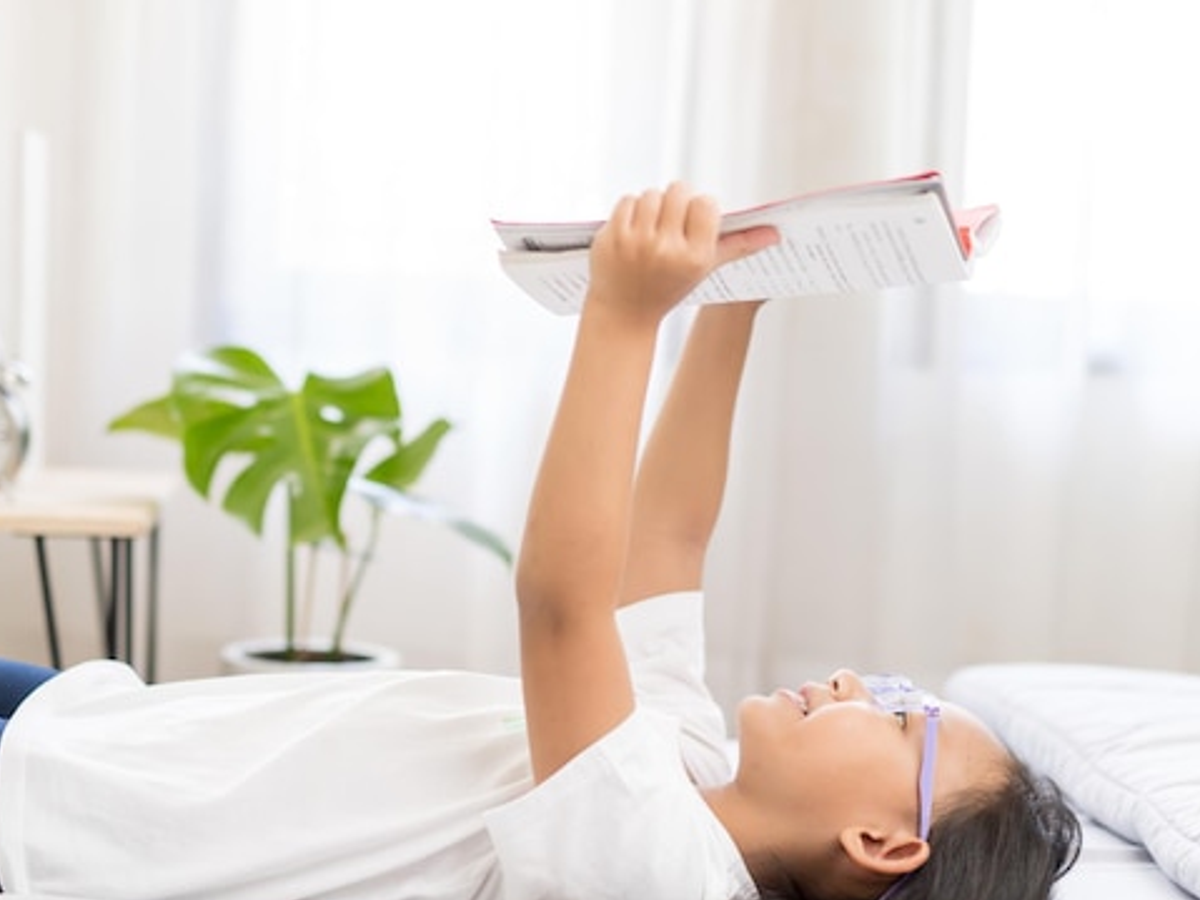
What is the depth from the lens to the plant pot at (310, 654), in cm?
253.7
